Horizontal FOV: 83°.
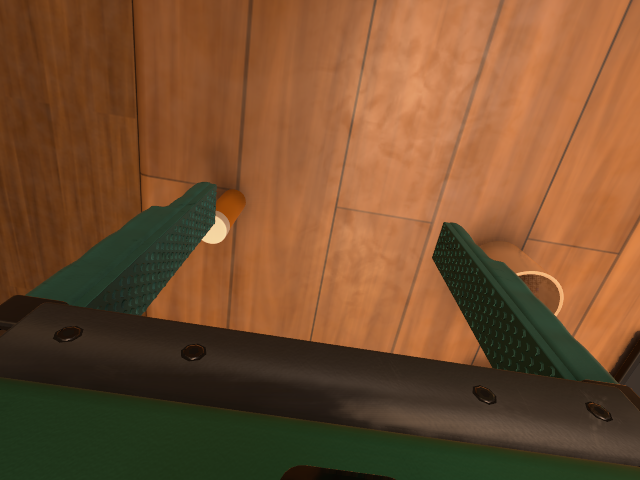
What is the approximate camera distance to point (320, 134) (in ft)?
1.432

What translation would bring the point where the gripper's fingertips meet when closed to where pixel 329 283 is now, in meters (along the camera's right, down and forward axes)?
(0.009, 0.073, 0.313)

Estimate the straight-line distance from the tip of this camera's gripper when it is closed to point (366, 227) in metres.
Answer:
0.282

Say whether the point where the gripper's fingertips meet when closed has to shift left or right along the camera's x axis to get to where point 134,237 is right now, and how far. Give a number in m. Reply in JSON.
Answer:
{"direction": "left", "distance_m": 0.071}

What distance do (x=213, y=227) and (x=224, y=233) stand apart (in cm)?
1.3

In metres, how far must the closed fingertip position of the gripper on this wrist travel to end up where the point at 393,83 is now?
0.275

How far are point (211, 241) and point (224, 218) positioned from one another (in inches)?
1.14

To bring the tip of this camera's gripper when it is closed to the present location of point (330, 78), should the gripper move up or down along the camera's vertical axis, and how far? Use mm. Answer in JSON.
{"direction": "up", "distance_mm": 174}

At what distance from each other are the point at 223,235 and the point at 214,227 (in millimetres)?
13

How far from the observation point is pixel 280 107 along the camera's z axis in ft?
1.396

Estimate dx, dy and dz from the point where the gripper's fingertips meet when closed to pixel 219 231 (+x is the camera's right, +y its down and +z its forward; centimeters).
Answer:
(-11.2, 0.1, 17.7)

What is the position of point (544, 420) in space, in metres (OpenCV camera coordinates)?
(0.043, 0.035, 0.069)

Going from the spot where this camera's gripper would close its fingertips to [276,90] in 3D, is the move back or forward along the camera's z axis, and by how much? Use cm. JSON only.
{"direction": "forward", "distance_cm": 21.0}

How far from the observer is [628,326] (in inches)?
21.09

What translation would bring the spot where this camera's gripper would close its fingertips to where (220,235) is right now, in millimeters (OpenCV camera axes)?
(-111, 5, 179)

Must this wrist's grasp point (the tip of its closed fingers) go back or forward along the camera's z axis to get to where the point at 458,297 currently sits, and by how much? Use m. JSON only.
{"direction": "back", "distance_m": 0.037}

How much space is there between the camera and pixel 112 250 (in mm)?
119

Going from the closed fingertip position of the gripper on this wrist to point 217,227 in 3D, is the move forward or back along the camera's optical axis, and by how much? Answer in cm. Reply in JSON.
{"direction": "forward", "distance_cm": 17.5}

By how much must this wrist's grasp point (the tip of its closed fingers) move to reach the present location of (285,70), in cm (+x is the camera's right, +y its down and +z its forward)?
(-4.4, -18.2, 20.1)

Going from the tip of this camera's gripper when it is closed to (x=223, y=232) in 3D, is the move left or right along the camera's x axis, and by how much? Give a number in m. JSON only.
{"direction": "left", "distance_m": 0.108}
